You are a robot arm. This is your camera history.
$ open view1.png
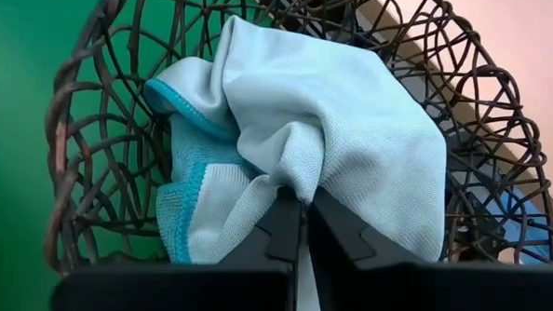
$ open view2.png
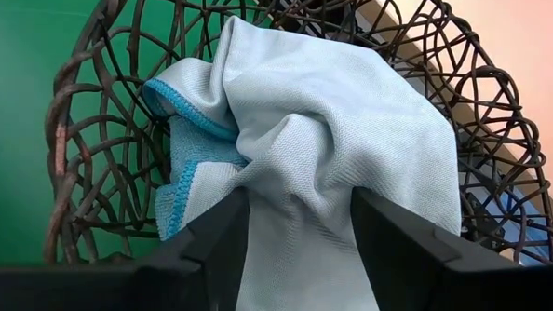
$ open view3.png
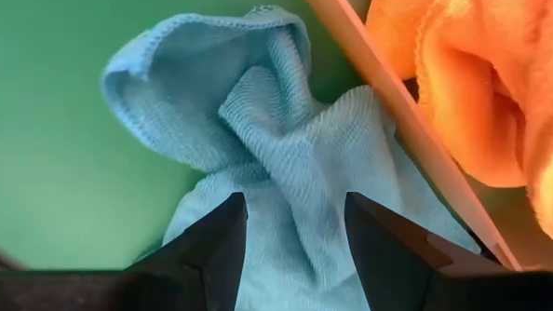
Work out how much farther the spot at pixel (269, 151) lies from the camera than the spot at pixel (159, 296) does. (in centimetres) About 7.9 cm.
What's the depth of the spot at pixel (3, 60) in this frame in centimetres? About 14.0 cm.
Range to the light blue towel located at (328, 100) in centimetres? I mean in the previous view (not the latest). About 11.3 cm.
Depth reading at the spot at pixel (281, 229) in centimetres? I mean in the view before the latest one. About 11.3 cm.
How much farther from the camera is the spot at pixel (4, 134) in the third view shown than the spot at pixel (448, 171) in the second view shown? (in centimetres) 3.9 cm.
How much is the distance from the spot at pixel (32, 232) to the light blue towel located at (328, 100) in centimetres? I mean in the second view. About 18.7 cm.
